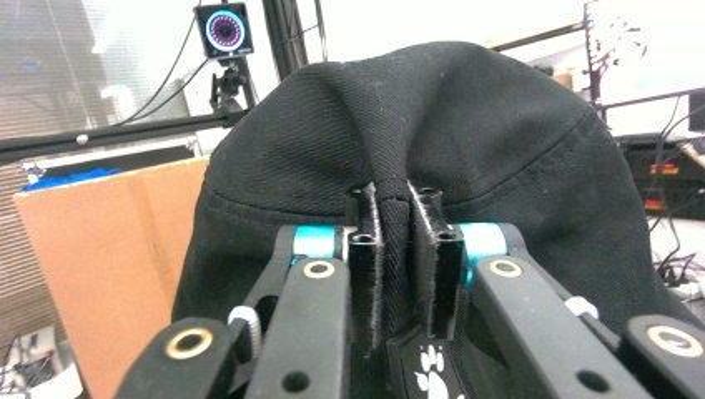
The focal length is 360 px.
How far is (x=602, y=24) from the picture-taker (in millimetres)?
1221

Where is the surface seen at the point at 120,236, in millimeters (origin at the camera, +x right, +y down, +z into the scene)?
(-926, 152, 1435)

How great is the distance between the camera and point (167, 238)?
1.549 m

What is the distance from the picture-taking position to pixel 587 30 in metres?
1.246

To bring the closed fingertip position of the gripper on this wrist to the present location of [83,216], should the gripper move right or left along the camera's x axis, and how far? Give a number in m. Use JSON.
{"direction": "left", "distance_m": 1.025}

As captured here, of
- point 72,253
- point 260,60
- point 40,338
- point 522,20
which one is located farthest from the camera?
point 522,20

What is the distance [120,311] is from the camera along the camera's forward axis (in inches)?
57.82

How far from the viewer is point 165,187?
1.534 meters

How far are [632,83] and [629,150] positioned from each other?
3.869 feet

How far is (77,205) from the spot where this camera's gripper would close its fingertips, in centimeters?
160.8

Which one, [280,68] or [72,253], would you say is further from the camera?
[72,253]

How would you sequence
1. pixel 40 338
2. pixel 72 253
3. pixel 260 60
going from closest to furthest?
pixel 260 60, pixel 72 253, pixel 40 338

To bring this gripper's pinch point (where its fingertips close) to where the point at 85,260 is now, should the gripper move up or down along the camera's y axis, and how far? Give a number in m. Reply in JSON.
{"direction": "down", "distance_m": 0.229}

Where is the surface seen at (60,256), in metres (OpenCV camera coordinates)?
(-1.092, 0.217, 1.342)

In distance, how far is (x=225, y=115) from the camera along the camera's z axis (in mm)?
1020

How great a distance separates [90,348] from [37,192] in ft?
2.130

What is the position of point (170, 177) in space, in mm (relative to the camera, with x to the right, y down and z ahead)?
(-781, -94, 1547)

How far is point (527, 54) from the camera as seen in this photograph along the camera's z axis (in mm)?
2773

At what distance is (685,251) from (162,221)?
8.008 feet

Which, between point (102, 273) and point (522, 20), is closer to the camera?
point (102, 273)

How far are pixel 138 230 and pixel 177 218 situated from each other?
0.153 metres

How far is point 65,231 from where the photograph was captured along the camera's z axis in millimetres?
1335

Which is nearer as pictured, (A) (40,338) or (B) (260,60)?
(B) (260,60)

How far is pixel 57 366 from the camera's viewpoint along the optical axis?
1530mm

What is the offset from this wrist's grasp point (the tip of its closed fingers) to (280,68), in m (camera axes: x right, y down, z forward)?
(-0.241, -0.426, 1.052)

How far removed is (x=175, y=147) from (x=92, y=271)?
27.50 inches

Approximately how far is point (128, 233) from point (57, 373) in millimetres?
667
